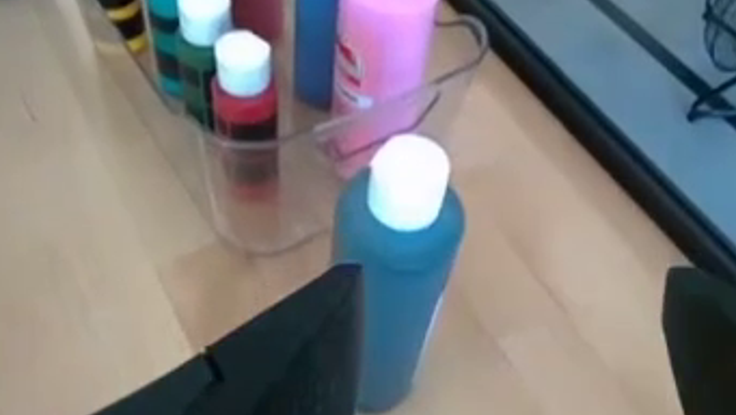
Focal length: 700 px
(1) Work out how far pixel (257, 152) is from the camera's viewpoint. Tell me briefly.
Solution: Pixel (257, 152) sits 12.7 in from the camera.
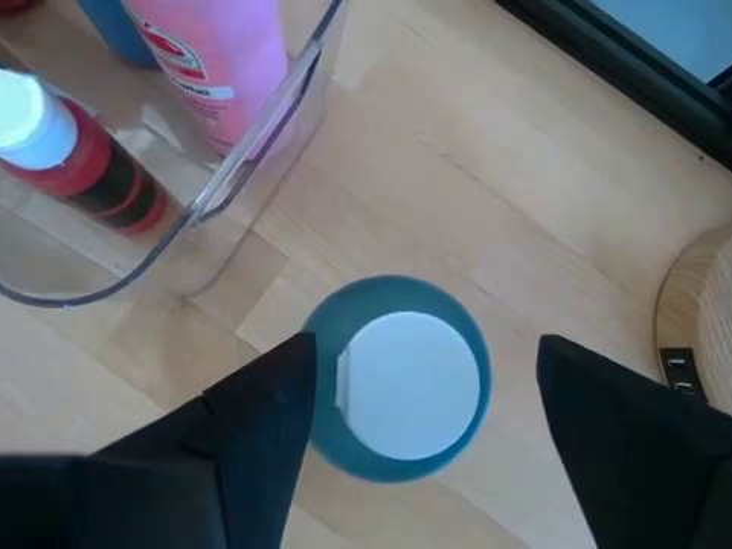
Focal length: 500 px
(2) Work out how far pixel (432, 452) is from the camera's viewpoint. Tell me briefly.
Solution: Pixel (432, 452) sits 3.9 in from the camera.
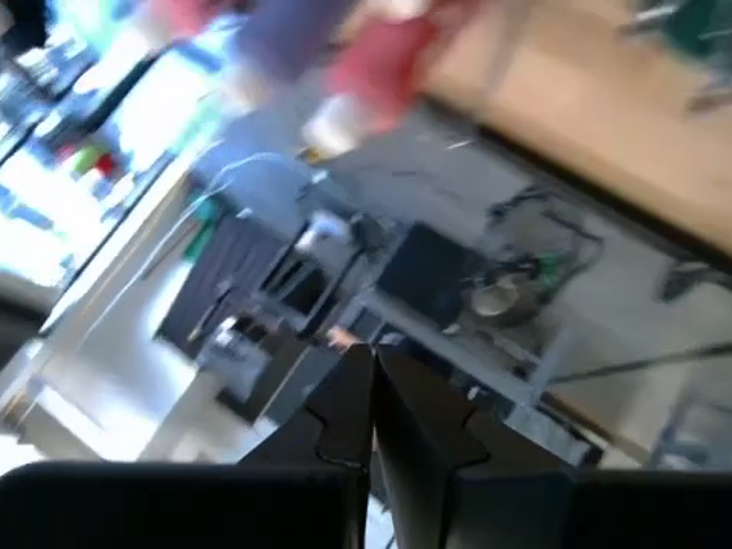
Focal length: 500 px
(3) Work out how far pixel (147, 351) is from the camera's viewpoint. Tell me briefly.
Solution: Pixel (147, 351) sits 160.6 in from the camera.
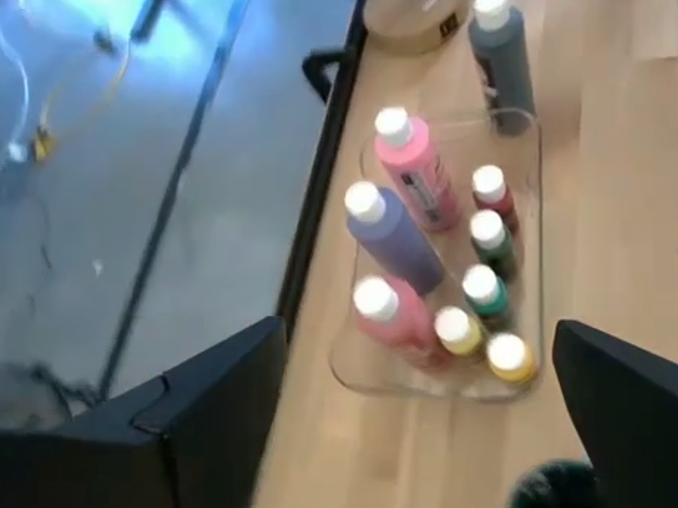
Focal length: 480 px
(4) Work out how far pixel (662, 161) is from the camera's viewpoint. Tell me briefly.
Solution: Pixel (662, 161) sits 17.4 in from the camera.
